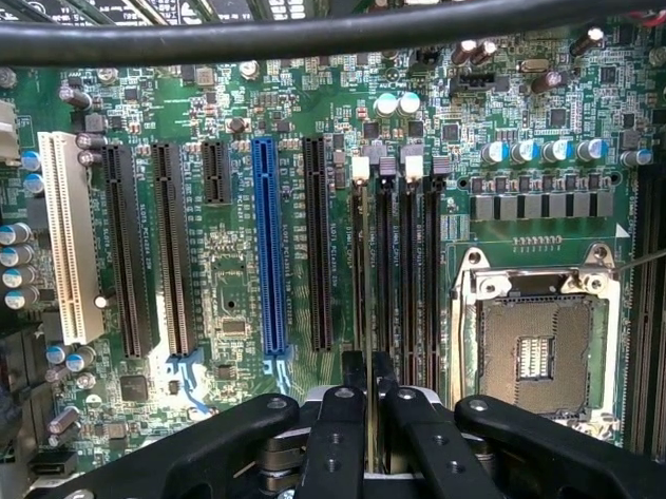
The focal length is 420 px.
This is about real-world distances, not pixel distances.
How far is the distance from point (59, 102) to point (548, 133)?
206 millimetres

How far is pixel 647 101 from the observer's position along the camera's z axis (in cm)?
17.6

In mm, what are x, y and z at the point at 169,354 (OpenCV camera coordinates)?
(-74, 48, 187)

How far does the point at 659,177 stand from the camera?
17.5 cm

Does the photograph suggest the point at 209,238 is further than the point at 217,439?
Yes

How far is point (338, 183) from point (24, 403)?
0.525ft

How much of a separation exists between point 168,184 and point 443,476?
14.7 cm

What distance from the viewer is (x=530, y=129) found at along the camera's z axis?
17.6cm

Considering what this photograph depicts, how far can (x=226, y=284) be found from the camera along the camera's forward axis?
0.183 metres

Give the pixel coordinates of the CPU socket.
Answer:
[535, 350]

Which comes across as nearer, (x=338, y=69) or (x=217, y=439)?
(x=217, y=439)

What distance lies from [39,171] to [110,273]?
50 mm

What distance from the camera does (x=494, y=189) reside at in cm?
17.9

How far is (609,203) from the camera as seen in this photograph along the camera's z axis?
17.4cm

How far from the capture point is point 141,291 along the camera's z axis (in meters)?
0.179

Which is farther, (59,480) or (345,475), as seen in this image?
(59,480)

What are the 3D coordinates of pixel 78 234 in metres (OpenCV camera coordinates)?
(-0.104, -0.006, 0.169)

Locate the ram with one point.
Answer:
[370, 446]

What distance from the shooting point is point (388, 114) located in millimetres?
170
